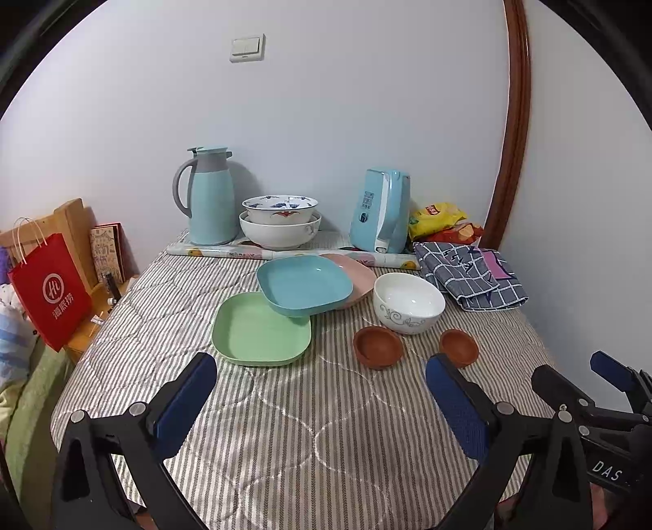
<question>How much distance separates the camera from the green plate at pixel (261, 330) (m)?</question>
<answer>0.379 meters</answer>
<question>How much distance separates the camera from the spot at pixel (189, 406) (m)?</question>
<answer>0.078 meters</answer>
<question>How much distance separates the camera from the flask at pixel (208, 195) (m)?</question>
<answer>0.516 meters</answer>
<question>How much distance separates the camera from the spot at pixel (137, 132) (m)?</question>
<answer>0.497 meters</answer>
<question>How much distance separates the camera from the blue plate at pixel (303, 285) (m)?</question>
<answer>0.428 meters</answer>
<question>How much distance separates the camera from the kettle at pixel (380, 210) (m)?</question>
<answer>0.535 meters</answer>
